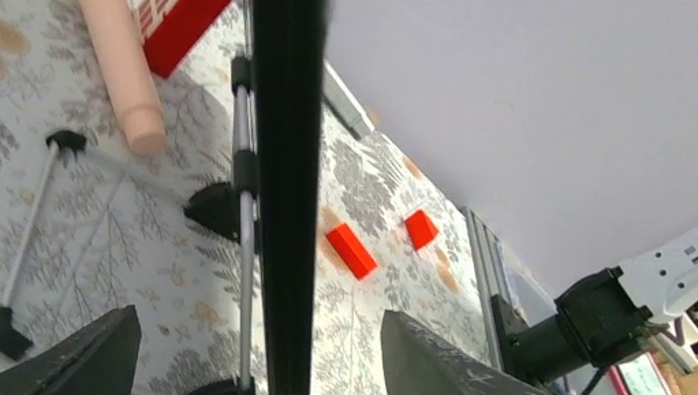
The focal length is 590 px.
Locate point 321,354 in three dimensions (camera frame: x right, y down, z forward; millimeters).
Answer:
(-20, 111, 407)

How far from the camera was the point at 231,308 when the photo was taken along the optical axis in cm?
36.1

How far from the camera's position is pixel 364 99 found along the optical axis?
86.7 centimetres

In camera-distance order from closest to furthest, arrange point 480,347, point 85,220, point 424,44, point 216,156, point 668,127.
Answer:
point 85,220 < point 216,156 < point 480,347 < point 424,44 < point 668,127

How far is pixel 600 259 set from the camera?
99.3 centimetres

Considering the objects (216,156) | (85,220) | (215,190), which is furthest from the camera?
(216,156)

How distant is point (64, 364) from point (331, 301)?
373 mm

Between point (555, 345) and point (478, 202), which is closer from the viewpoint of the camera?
point (555, 345)

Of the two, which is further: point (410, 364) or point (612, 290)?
point (612, 290)

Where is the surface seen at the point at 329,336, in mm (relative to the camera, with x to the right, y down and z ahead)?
(-15, 103, 429)

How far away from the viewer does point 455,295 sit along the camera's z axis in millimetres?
680

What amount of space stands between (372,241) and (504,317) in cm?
23.8

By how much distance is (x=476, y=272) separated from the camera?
799 mm

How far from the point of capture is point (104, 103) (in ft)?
1.280

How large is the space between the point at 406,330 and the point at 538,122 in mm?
809

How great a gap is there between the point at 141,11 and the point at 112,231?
0.765 feet

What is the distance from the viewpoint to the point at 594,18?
81.3 centimetres

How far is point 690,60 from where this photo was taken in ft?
2.743

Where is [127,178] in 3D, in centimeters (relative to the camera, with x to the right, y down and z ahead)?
(-14.0, -1.2, 35.9)

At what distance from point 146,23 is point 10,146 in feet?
0.602

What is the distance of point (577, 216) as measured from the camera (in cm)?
95.9

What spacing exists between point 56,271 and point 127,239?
57mm

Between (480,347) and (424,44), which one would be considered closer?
(480,347)
